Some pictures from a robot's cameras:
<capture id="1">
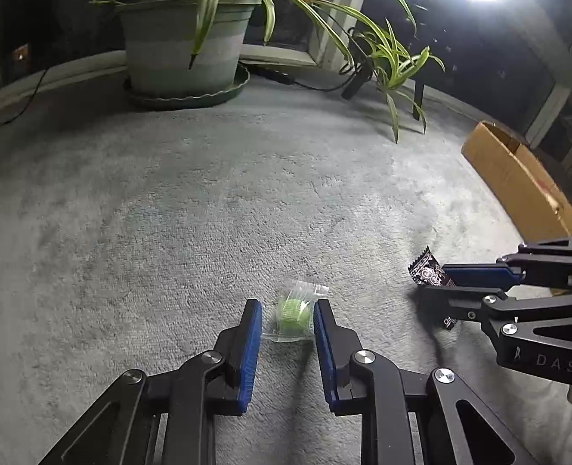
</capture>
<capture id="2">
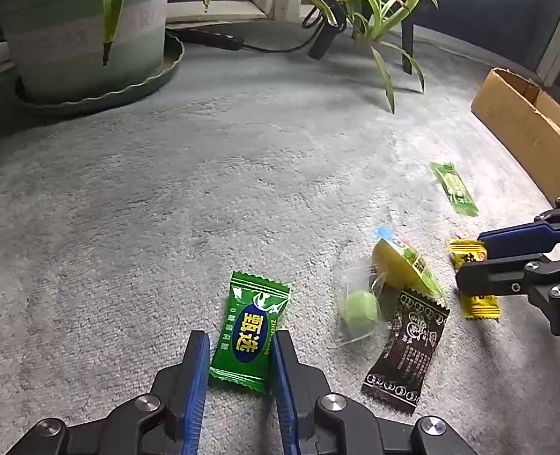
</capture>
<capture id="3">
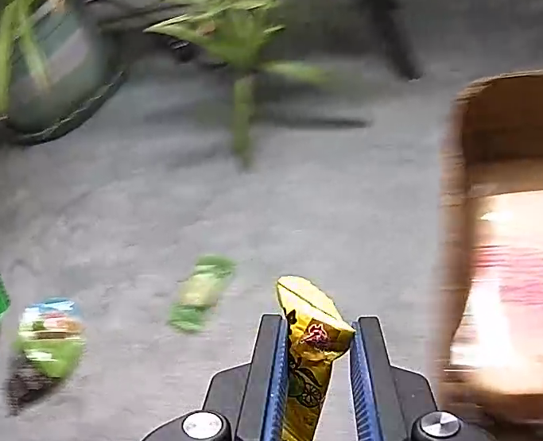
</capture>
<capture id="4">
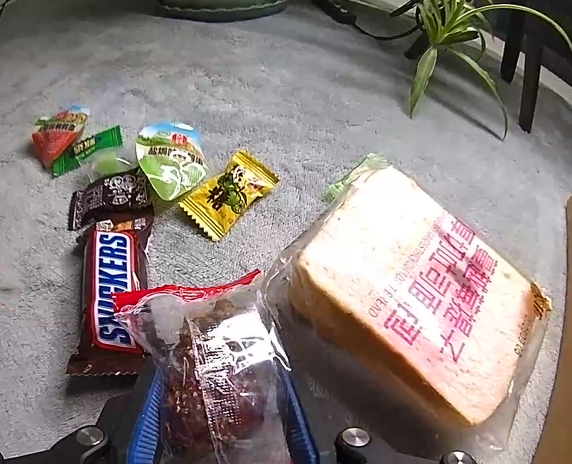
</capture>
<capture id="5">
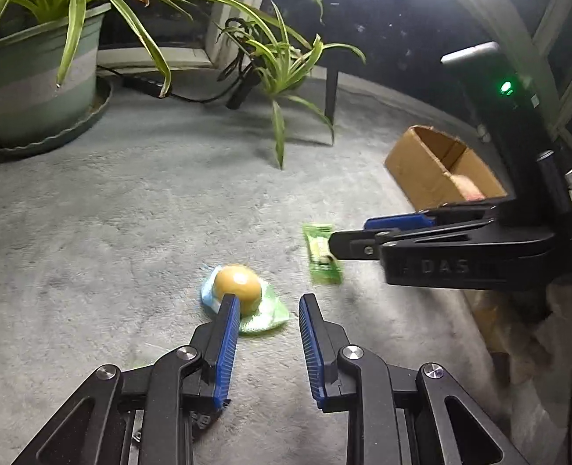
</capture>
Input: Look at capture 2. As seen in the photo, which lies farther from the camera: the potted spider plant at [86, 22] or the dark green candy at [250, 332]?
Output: The potted spider plant, I'd say.
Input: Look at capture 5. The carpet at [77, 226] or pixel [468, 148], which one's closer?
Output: Looks like the carpet at [77, 226].
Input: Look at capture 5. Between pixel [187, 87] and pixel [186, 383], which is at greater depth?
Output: Pixel [187, 87] sits farther back.
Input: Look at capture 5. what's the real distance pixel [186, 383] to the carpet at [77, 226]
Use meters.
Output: 0.140 m
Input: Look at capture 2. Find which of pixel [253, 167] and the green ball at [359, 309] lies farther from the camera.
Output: It's pixel [253, 167].
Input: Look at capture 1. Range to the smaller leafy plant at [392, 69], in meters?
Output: Roughly 0.245 m from the viewpoint.
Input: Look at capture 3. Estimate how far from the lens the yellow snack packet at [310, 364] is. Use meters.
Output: Its depth is about 0.121 m.
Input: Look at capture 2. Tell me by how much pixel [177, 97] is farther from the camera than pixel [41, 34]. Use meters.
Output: Roughly 0.082 m farther from the camera.
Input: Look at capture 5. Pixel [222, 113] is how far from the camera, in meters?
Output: Looks like 0.263 m.
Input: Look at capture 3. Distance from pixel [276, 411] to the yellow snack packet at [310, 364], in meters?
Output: approx 0.034 m
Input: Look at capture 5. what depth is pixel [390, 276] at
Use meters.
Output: Somewhere near 0.114 m.
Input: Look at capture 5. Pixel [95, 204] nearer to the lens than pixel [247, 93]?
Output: Yes
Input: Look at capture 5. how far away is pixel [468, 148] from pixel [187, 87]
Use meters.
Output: Roughly 0.406 m.
